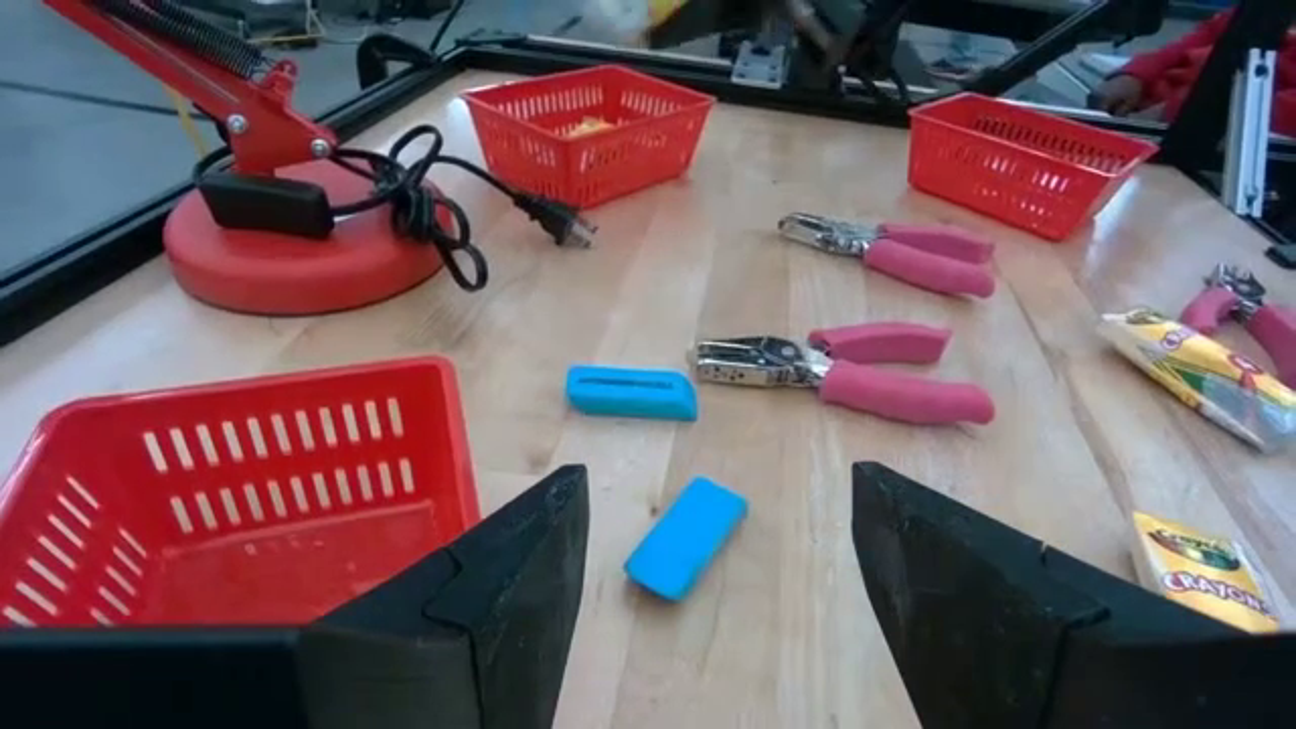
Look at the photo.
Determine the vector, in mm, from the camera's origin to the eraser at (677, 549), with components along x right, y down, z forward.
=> (8, 62, 231)
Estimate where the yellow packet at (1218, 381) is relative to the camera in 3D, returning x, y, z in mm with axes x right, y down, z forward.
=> (277, 4, 318)
